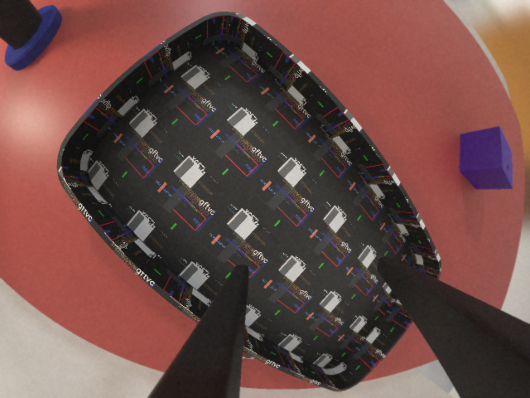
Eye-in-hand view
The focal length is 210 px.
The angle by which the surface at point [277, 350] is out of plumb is 0°.
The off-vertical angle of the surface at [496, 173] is 0°.
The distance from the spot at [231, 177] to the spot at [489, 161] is 34 cm.
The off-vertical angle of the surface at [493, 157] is 0°.
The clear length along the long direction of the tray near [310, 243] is 32 cm.
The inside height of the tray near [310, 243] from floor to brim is 4 cm.
